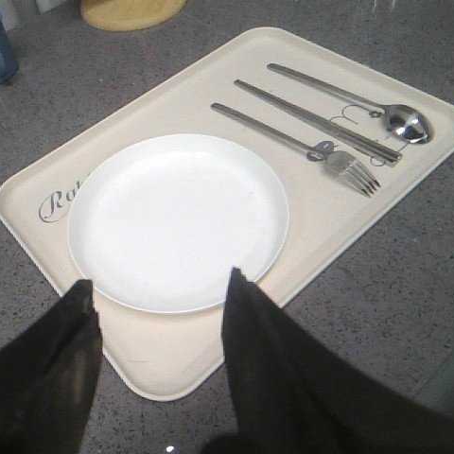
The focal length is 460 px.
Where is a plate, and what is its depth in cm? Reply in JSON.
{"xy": [180, 208], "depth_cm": 40.6}
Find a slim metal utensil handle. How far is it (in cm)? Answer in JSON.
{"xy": [365, 146], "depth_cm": 42.3}
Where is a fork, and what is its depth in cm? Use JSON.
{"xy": [344, 165], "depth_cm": 40.9}
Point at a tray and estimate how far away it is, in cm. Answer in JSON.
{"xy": [163, 354], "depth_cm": 33.1}
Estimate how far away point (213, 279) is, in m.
0.359
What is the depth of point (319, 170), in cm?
41.4
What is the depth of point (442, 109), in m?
0.435
